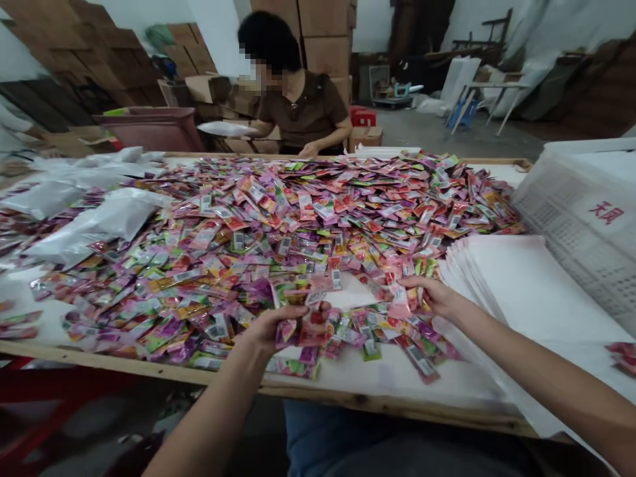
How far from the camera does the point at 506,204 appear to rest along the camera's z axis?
20.91 inches

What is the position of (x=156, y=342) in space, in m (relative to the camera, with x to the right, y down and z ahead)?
(-0.305, 0.266, 0.436)

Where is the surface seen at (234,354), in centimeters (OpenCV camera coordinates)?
(-10.4, 19.6, 27.9)

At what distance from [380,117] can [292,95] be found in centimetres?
473.7

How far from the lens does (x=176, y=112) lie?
1.57 meters

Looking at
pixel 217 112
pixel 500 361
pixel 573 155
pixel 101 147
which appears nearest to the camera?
pixel 500 361

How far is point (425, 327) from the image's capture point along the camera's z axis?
39.3cm

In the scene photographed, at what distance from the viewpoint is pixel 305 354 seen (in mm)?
403

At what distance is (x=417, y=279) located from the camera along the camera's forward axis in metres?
0.30

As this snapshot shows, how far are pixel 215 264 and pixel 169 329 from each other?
172 millimetres

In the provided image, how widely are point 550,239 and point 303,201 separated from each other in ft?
1.96

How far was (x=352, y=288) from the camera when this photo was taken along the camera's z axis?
0.50 meters

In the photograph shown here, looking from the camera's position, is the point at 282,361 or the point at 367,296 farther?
the point at 367,296

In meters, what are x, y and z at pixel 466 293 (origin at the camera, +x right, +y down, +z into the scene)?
(0.324, 0.158, 0.417)

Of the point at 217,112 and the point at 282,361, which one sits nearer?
the point at 282,361

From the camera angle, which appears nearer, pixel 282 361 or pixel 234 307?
pixel 282 361

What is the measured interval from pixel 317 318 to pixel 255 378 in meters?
0.12

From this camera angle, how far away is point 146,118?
159.6cm

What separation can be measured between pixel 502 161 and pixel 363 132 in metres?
2.00

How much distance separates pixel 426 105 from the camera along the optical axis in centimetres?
405.1

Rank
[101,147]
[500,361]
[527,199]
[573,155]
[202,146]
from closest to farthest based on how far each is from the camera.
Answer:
[500,361] < [573,155] < [527,199] < [101,147] < [202,146]

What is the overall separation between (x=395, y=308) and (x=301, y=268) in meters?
0.28

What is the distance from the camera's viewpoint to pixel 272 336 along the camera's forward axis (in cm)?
27.8
